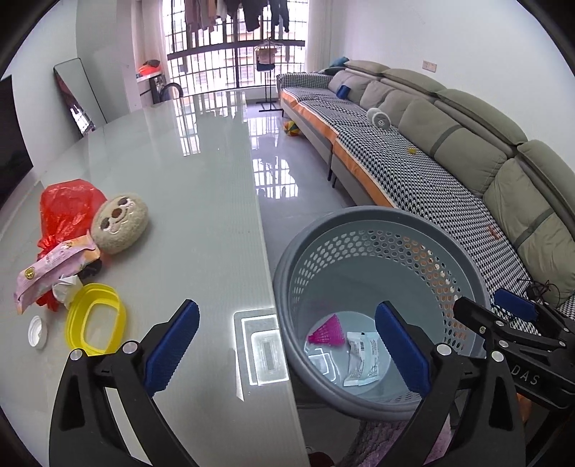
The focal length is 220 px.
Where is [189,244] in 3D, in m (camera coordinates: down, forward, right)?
(0.004, 0.206, -0.099)

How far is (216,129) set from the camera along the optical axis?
416 mm

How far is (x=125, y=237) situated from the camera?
178 mm

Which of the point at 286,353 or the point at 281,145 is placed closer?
the point at 286,353

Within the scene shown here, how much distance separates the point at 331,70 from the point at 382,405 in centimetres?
307.2

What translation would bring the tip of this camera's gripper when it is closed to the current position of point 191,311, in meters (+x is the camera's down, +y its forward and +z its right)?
(0.001, -0.030, -0.049)

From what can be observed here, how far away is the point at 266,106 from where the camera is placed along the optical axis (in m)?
2.969

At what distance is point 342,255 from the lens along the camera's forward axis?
0.328 m

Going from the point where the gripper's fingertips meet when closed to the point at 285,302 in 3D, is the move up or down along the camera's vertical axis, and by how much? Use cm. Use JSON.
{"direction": "down", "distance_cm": 2.1}

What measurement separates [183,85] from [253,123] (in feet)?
5.847

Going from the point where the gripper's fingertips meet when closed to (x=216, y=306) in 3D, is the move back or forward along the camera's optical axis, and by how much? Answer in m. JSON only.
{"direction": "forward", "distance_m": 0.035}

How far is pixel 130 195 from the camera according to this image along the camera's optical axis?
19.7 centimetres

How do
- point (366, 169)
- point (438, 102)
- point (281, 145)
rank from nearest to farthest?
point (366, 169) < point (438, 102) < point (281, 145)

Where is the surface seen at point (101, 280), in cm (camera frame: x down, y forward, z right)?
(4.2, 16.9, -19.8)

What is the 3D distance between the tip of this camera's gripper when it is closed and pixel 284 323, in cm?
6.0

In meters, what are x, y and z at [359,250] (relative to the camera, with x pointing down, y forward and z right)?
(0.015, 0.329, 0.110)

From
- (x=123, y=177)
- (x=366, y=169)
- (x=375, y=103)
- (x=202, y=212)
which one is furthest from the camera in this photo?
(x=375, y=103)

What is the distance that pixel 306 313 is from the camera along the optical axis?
33.5cm

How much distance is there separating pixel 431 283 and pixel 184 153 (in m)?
0.465

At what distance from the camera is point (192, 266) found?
0.190 metres

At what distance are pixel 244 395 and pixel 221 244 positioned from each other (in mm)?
138

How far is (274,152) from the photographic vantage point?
188.8 centimetres

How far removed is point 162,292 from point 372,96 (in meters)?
2.100

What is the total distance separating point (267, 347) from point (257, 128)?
8.449ft

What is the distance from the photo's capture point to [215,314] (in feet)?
0.529

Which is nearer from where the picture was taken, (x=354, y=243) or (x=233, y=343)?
(x=233, y=343)
